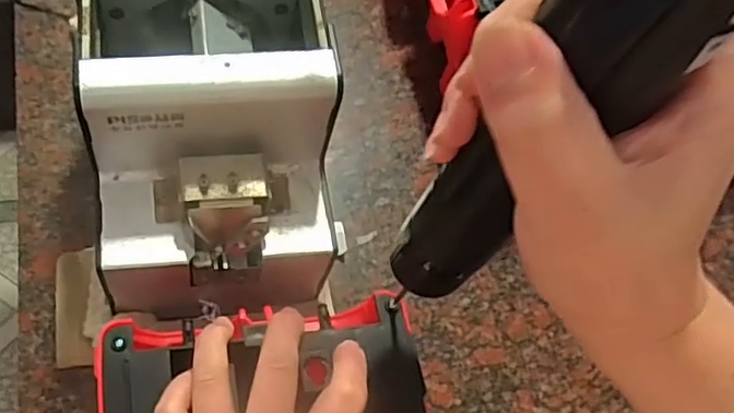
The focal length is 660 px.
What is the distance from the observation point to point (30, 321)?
37.5cm

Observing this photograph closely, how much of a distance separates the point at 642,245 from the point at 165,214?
0.232 meters

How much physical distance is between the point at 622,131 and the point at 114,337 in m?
0.230

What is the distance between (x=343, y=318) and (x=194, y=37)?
0.165 meters

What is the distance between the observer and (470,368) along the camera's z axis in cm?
42.7

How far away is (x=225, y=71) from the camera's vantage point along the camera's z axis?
1.010 ft

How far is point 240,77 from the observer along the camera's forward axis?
12.17 inches

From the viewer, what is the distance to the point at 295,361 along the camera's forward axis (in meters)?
0.292

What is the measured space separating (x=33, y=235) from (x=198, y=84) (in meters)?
0.187

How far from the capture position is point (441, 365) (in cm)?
42.3

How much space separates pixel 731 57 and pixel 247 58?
19.9 centimetres

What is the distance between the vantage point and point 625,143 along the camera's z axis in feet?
0.600

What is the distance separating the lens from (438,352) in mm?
426

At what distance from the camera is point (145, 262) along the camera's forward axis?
32.4 centimetres

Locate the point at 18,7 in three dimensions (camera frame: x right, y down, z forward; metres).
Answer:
(-0.267, -0.152, 0.478)

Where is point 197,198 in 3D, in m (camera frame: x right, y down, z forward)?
(-0.086, -0.004, 0.320)

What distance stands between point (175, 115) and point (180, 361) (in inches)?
4.63

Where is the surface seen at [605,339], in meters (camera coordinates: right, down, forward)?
(0.070, 0.041, 0.216)
